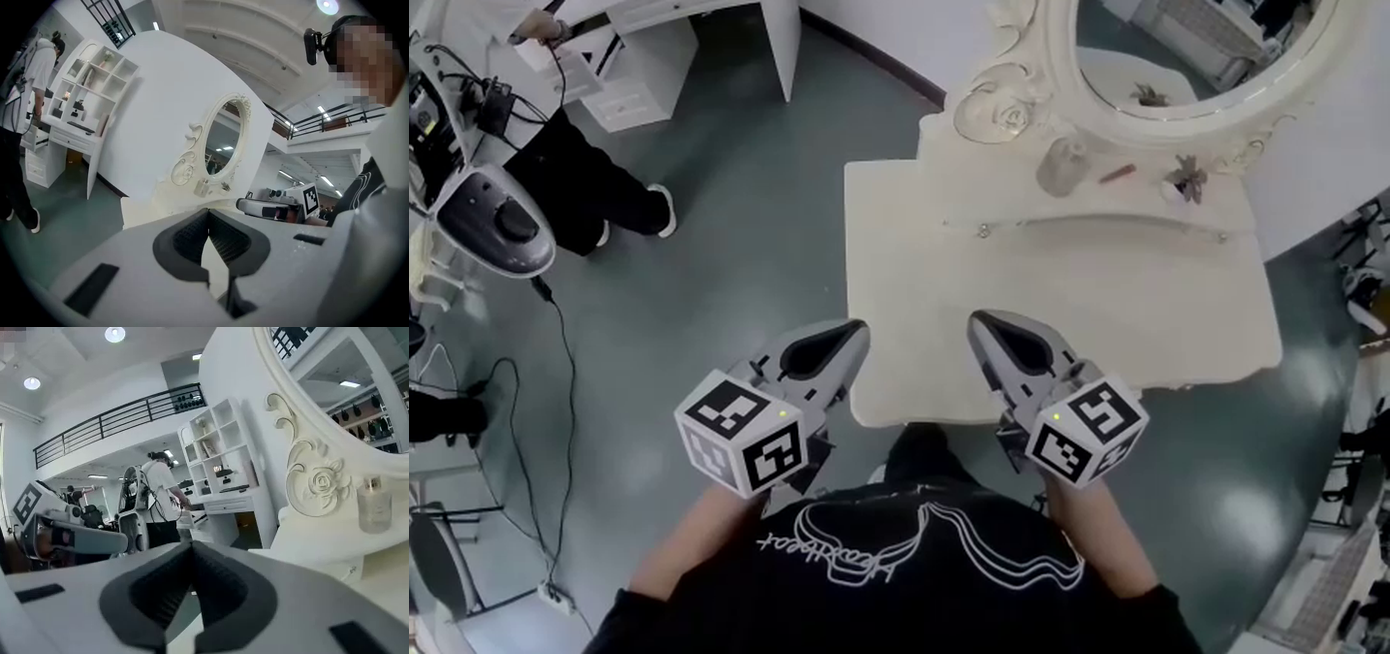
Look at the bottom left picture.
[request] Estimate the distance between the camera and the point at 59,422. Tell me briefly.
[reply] 3.2 metres from the camera.
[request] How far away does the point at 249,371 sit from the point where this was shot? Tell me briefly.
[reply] Roughly 1.4 metres.
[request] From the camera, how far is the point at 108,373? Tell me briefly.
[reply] Approximately 3.2 metres.
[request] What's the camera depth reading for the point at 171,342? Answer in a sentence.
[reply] It's about 3.2 metres away.
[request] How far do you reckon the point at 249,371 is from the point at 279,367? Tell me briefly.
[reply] Estimated: 1.7 metres.
